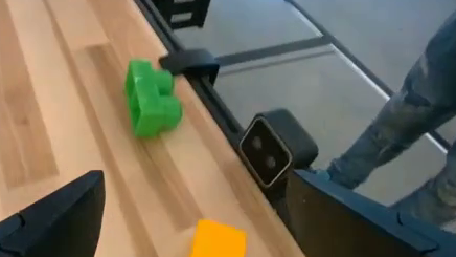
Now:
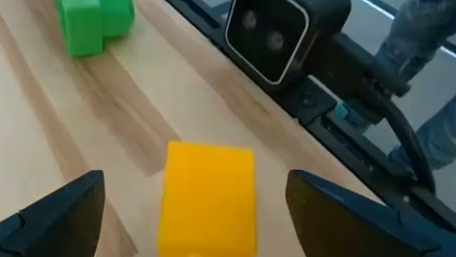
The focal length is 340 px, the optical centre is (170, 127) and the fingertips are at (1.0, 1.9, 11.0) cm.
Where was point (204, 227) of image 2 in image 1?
out of view
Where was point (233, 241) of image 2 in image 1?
out of view
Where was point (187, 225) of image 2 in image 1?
out of view
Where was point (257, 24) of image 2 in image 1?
[261, 147]
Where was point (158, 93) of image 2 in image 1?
[190, 176]
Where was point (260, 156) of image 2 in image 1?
[250, 233]
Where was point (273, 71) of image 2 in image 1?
[267, 178]
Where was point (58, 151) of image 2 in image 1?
[123, 207]
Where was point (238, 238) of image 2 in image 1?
out of view
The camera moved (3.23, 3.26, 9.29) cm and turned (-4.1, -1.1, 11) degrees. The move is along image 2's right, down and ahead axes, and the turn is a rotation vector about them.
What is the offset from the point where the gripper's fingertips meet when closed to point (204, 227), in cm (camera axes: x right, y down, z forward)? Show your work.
In image 1: out of view, so can't triangulate
Depth by eye ≈ 10.5 cm
Right of the camera = (x - centre x) · depth / focal length = (204 - 170) · 10.5 / 340 = 1.1 cm
Down from the camera = (y - centre y) · depth / focal length = (227 - 127) · 10.5 / 340 = 3.1 cm
Offset = (right, down, depth) - fingertips = (1.1, 3.1, 10.5) - (1.0, 1.9, 11.0) = (0.1, 1.2, -0.5) cm
Would the fingertips close on that exact spot? yes
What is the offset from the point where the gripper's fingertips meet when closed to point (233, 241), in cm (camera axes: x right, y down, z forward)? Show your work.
In image 1: out of view, so can't triangulate
Depth by eye ≈ 10.3 cm
Right of the camera = (x - centre x) · depth / focal length = (233 - 170) · 10.3 / 340 = 1.9 cm
Down from the camera = (y - centre y) · depth / focal length = (241 - 127) · 10.3 / 340 = 3.5 cm
Offset = (right, down, depth) - fingertips = (1.9, 3.5, 10.3) - (1.0, 1.9, 11.0) = (0.9, 1.6, -0.7) cm
Would the fingertips close on that exact spot? maybe
